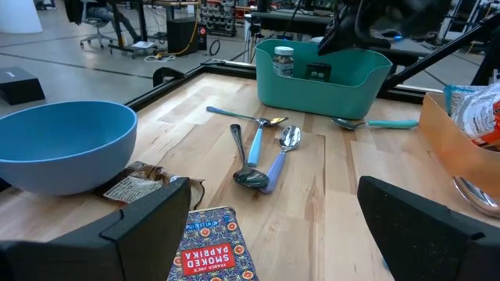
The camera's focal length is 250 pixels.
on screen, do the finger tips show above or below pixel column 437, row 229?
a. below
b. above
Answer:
b. above
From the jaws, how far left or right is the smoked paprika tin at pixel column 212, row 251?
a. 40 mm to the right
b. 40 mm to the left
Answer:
b. 40 mm to the left
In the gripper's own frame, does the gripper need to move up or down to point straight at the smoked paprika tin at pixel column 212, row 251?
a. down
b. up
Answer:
a. down
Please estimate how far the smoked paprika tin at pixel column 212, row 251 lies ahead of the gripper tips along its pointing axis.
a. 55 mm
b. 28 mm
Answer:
a. 55 mm
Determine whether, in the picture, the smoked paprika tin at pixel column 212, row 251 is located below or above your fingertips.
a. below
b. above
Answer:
a. below
